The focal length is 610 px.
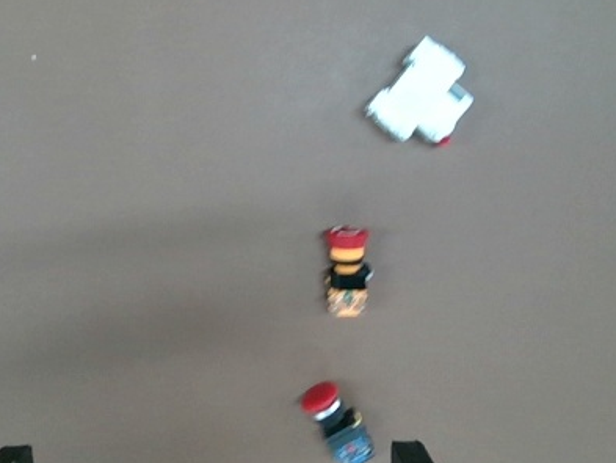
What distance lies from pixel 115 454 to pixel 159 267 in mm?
200

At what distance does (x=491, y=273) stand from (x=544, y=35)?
217 millimetres

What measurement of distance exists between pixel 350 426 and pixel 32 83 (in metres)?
0.43

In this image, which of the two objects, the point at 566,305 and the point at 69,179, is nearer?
the point at 69,179

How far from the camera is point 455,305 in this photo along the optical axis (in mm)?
584

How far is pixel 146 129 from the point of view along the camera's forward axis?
548 mm

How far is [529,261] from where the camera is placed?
1.905 feet

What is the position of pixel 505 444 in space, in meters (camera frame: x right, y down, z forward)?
(0.191, 0.208, 0.607)

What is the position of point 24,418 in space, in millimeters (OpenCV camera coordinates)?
(-287, 189, 586)

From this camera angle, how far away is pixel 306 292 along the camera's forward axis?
0.58m

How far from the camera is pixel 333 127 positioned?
0.56m

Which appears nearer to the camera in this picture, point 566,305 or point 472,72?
point 472,72

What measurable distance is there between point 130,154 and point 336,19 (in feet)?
0.73

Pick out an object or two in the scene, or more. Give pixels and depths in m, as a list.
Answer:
- white block [417,94]: 0.520 m

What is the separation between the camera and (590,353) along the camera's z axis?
0.60m

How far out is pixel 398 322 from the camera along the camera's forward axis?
58.5 cm

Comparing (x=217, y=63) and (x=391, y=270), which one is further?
(x=391, y=270)

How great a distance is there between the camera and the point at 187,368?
22.99 inches
